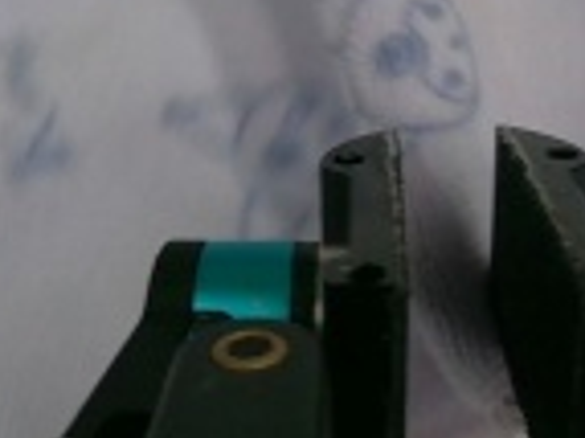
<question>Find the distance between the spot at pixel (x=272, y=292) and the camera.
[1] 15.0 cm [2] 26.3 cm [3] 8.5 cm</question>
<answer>[3] 8.5 cm</answer>
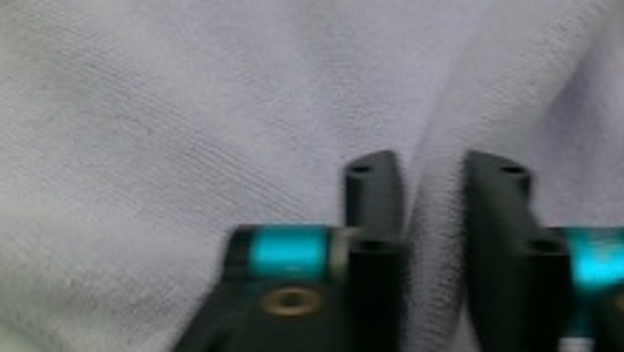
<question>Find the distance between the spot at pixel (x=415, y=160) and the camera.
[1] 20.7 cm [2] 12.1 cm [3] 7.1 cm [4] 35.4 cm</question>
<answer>[2] 12.1 cm</answer>
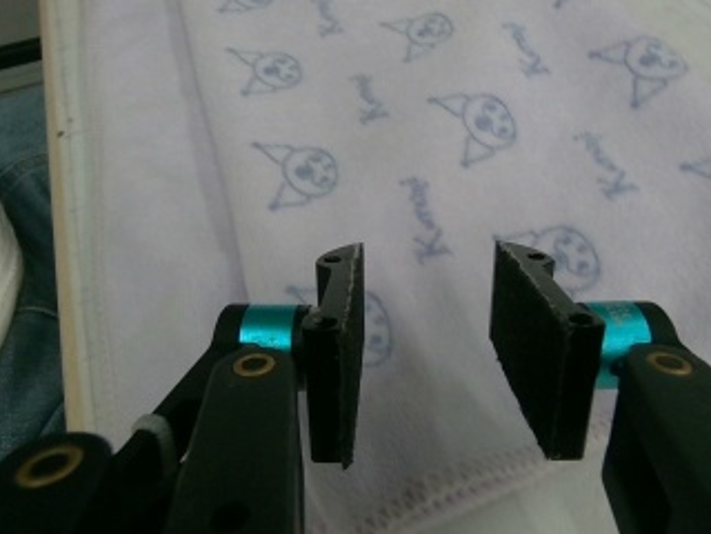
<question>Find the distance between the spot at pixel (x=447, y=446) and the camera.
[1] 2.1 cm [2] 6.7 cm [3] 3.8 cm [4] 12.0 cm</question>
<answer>[4] 12.0 cm</answer>
